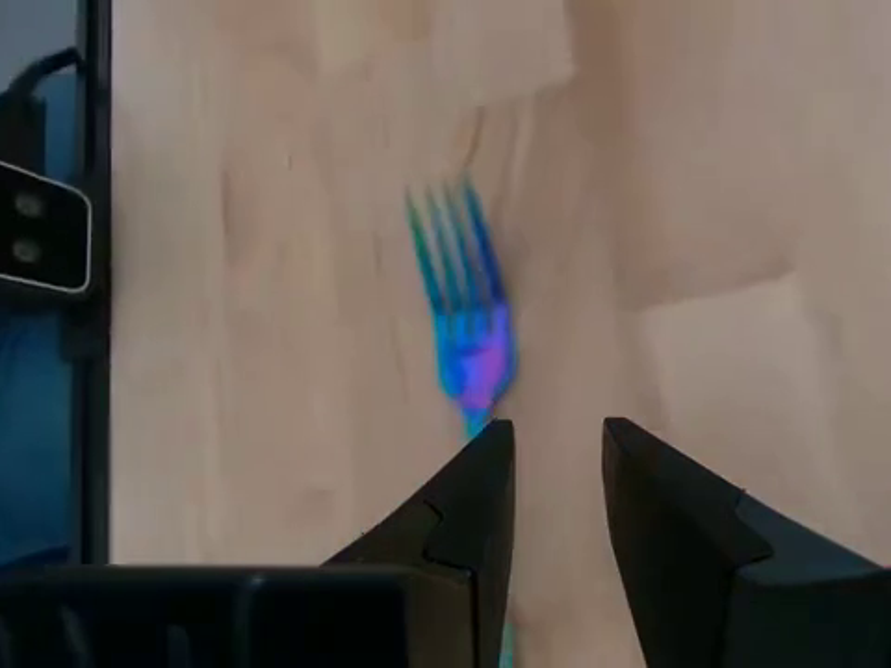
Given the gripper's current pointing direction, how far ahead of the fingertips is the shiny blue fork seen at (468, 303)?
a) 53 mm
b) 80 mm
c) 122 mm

b) 80 mm

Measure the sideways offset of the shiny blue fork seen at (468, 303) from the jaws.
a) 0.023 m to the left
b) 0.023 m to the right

a) 0.023 m to the left

